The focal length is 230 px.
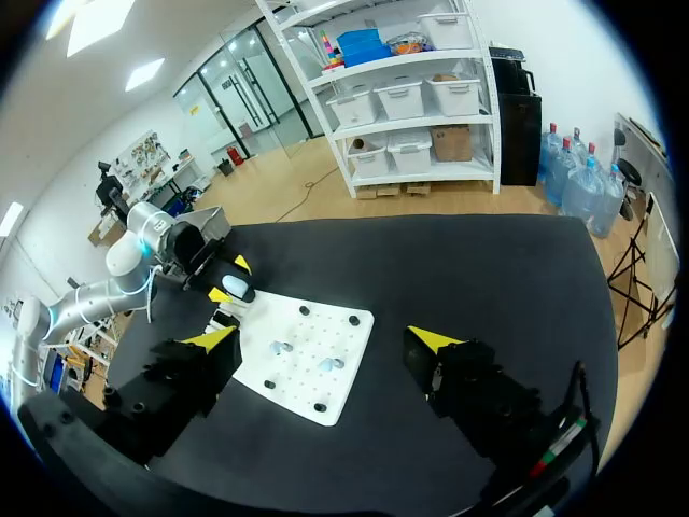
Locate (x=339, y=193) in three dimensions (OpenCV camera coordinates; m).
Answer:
(0.080, -0.511, 1.972)

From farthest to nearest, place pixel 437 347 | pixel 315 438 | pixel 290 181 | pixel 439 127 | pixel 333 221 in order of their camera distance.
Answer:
pixel 290 181 > pixel 439 127 > pixel 333 221 > pixel 315 438 > pixel 437 347

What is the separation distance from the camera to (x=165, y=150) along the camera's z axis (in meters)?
3.251

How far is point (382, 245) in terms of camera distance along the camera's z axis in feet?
1.208

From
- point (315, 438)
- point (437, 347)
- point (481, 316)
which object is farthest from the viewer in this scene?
point (481, 316)

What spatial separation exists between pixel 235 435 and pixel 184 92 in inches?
208.96

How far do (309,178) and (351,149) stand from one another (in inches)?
38.80

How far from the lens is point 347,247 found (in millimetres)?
396

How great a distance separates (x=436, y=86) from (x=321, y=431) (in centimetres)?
143.1

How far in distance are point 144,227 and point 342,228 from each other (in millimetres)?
418

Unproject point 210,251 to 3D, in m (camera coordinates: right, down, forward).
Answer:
(-0.233, 0.001, 0.400)

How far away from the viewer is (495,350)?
19.1cm

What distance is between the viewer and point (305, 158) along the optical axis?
2879mm

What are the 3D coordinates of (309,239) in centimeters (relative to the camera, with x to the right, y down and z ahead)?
(-4.2, -2.3, 44.8)

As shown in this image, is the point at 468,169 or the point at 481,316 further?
the point at 468,169

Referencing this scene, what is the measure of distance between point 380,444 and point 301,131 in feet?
12.984

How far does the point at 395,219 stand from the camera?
39.7 centimetres

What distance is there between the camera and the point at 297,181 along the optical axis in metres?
2.472

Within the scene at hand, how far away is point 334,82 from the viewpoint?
4.967 ft

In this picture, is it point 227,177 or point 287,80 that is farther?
point 227,177

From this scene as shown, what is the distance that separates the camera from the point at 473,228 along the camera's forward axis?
1.029ft

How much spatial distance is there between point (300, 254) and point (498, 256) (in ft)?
1.121

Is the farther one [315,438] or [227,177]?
[227,177]
